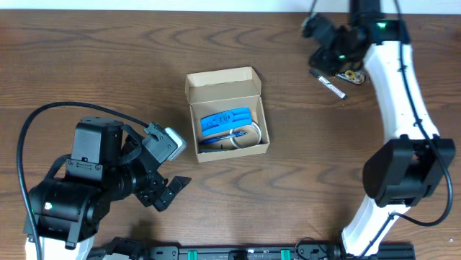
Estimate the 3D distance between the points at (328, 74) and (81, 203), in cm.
57.3
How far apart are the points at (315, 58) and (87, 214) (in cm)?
55.3
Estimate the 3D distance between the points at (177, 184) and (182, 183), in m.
0.011
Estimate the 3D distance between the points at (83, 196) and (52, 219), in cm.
4.3
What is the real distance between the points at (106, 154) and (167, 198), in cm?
14.3
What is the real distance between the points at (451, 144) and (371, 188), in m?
0.130
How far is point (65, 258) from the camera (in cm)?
38.1
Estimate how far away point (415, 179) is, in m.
0.504
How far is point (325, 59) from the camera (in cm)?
72.9
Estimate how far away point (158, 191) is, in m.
0.537
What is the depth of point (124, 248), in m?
0.678
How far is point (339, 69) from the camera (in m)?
0.741
